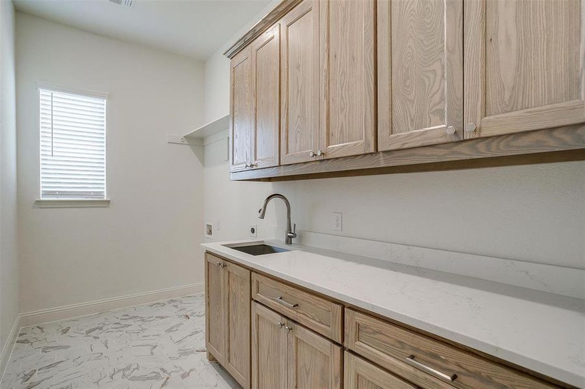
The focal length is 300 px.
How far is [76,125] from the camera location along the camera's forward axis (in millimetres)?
3068

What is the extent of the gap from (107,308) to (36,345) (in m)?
0.75

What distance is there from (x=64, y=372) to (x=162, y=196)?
1932 mm

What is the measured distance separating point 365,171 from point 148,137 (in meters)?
2.82

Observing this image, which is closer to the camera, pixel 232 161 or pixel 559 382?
pixel 559 382

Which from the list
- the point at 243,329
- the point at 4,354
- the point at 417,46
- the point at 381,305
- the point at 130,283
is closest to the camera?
the point at 381,305

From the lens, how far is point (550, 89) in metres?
0.84

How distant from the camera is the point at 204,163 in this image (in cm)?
387

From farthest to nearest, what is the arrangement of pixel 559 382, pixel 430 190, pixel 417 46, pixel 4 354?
pixel 4 354 → pixel 430 190 → pixel 417 46 → pixel 559 382

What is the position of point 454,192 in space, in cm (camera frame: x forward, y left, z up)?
(136, -74, 1)

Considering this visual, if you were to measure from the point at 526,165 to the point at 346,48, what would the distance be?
92cm

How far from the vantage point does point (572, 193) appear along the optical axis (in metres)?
1.04

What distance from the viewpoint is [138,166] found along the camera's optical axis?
3410mm

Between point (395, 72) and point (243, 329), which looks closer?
point (395, 72)

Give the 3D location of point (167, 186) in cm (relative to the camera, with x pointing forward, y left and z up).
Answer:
(361, 151, 10)

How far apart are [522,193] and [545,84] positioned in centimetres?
46

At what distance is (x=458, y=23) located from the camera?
1.02 m

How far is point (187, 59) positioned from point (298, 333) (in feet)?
11.8

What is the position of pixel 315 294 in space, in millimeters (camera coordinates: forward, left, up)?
(1253, -95, -419)

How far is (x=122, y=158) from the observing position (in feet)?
10.8

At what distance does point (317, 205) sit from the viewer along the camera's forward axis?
6.89ft

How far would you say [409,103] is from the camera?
46.7 inches

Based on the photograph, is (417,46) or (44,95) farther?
(44,95)
